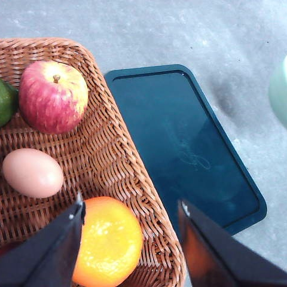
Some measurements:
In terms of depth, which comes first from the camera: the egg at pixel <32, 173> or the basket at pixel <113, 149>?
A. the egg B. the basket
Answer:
A
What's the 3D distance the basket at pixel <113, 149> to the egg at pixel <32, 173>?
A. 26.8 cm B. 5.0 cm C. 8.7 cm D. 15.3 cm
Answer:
C
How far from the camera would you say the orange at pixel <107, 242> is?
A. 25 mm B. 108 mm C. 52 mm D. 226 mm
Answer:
D
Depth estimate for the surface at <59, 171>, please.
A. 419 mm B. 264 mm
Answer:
B
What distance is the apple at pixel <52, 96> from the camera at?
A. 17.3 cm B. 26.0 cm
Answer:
B
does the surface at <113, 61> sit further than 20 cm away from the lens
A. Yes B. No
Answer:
A
